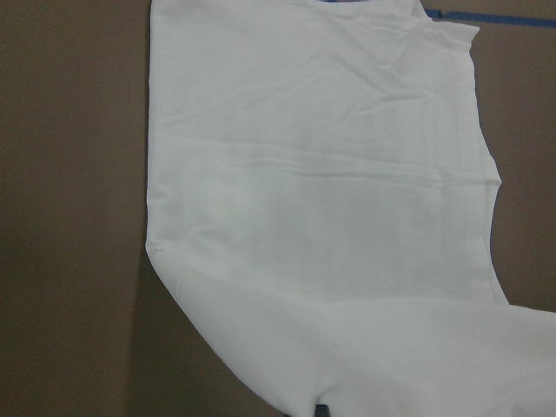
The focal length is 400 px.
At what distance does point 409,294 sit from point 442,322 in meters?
0.046

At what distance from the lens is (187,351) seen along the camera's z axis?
0.337 m

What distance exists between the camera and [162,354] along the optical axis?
0.333 meters

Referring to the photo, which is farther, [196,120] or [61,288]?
[196,120]

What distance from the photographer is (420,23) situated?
0.433 m

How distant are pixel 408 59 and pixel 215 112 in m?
0.211

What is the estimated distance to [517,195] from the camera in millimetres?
428

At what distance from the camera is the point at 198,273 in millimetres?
337

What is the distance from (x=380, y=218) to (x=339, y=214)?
0.041 meters

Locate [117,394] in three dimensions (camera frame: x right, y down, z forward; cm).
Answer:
(-12.8, 14.7, 32.1)

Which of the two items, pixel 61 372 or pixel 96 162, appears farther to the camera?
pixel 96 162

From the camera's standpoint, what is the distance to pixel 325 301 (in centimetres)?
36.1

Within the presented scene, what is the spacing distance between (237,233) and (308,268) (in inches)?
2.84

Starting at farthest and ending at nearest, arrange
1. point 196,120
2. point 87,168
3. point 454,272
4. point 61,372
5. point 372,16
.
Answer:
1. point 372,16
2. point 454,272
3. point 196,120
4. point 87,168
5. point 61,372

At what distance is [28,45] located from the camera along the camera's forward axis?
1.146 feet

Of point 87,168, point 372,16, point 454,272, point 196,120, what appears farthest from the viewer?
point 372,16

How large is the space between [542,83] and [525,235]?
0.180 meters

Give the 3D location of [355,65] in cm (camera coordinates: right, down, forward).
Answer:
(7.8, -14.7, 40.8)

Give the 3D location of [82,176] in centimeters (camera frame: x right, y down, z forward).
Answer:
(-16.6, -2.9, 34.2)

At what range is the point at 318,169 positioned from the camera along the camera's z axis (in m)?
0.385

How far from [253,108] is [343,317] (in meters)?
0.206

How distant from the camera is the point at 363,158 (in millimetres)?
396

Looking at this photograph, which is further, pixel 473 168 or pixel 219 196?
pixel 473 168
